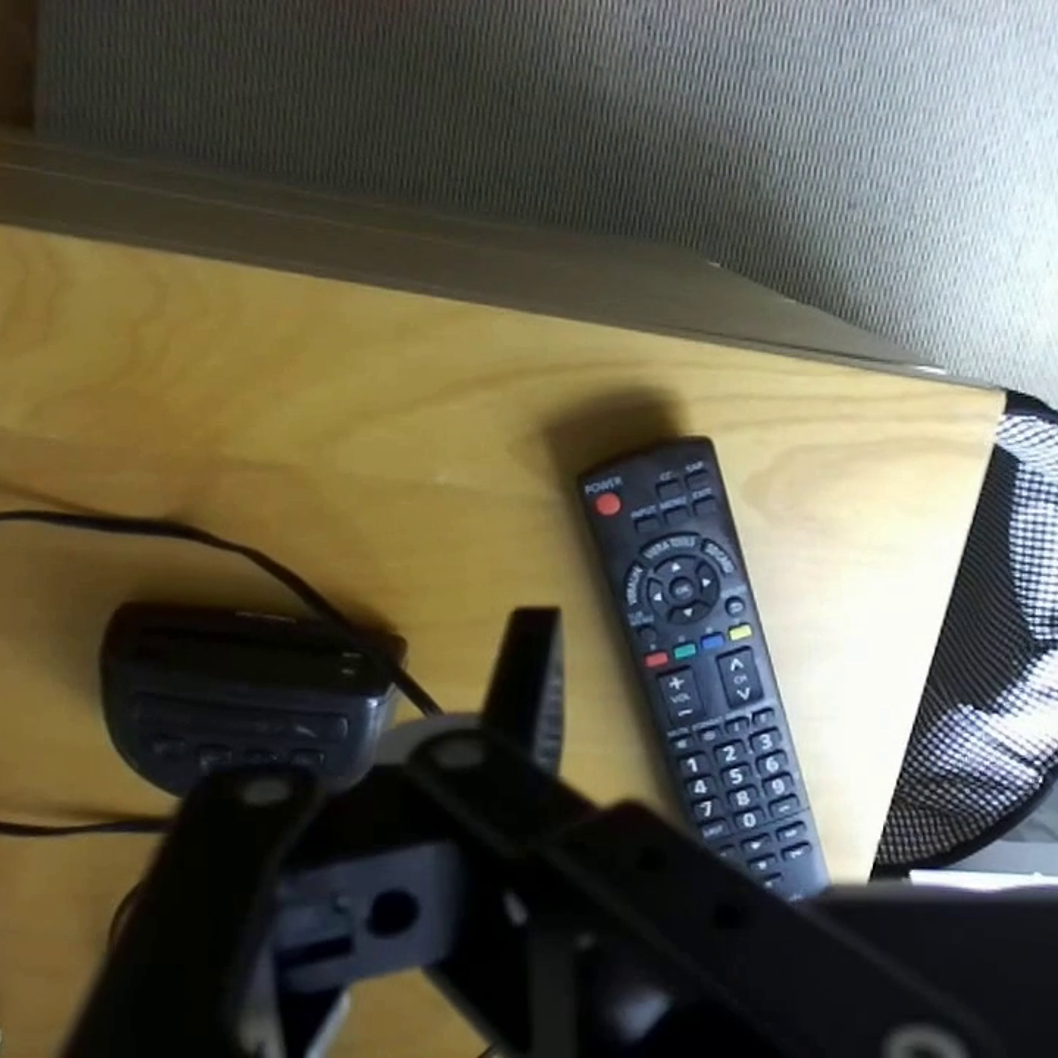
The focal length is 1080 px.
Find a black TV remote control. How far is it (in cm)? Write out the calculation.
Position in the image: (654, 494)
Edges: (645, 696), (769, 659)
Size in pixels = √((769 − 645)² + (696 − 659)²) = 129 px
True size ≈ 4.8 cm
Distance from the camera = focal length × true size ÷ size in pixels = 1080 × 4.8 ÷ 129 = 40.2 cm
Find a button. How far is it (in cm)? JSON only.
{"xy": [673, 681], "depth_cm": 39.7}
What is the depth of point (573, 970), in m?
0.096
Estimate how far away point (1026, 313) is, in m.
1.169
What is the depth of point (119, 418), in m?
0.365
